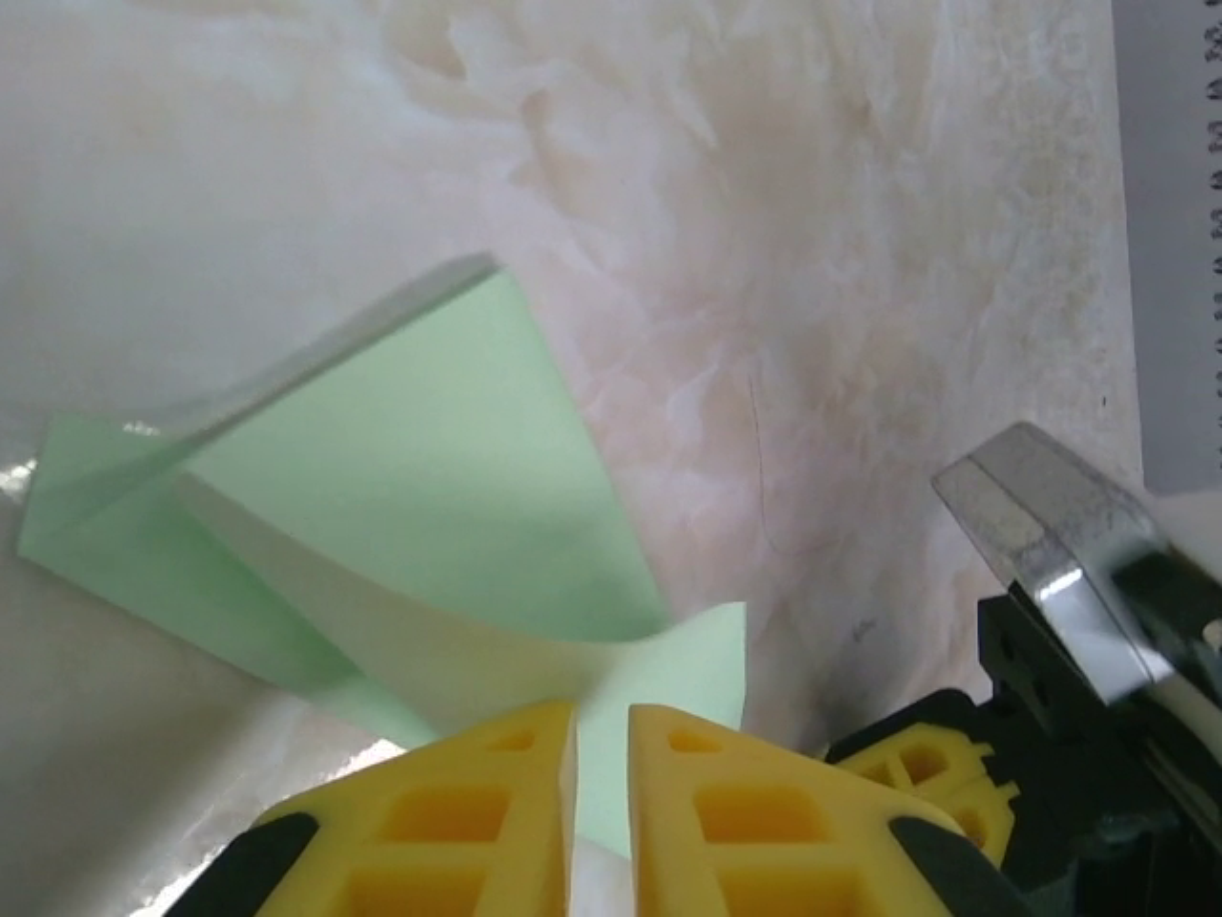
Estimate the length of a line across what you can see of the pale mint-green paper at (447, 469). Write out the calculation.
Physical size ≈ 7.0 cm
Edges: (330, 708), (526, 309)
Size in the image = √((526 - 330)² + (708 - 309)²) = 445 px
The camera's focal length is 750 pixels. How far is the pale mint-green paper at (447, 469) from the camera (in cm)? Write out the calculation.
Distance = focal length · physical size / size in the image = 750 · 7.0 / 445 = 11.8 cm
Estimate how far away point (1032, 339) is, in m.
0.346
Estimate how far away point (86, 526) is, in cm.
8.5
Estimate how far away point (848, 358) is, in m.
0.216
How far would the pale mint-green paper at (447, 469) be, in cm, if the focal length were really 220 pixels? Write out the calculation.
Distance = focal length · physical size / size in the image = 220 · 7.0 / 445 = 3.5 cm
